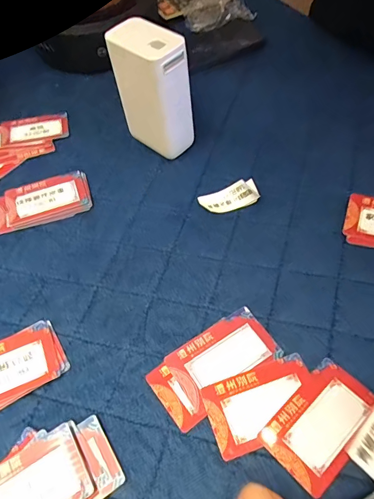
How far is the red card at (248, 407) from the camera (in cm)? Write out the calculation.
Opposite edges: (207, 417), (309, 374)
Physical size ~ 8.4 cm
Apparent size = sqrt((309 - 207)**2 + (417 - 374)**2) = 111 px
Focal length ~ 390 px
Distance from the camera = focal length * physical size / apparent size = 390 * 8.4 / 111 = 29.5 cm
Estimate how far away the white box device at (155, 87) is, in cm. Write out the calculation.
Opposite edges: (138, 17), (174, 159)
Physical size ~ 15.9 cm
Apparent size = sqrt((174 - 138)**2 + (159 - 17)**2) = 146 px
Distance from the camera = focal length * physical size / apparent size = 390 * 15.9 / 146 = 42.5 cm
